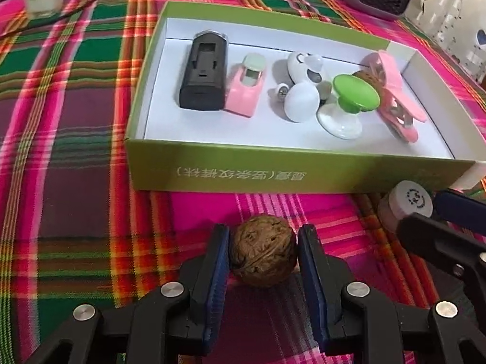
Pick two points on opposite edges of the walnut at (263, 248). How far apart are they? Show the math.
Physical size ≈ 2.9 cm
Opposite edges: (263, 215), (263, 287)
Size in the image = 287 - 215 = 72 px
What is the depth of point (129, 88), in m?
0.175
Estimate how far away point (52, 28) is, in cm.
20.5
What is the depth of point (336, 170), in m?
0.139
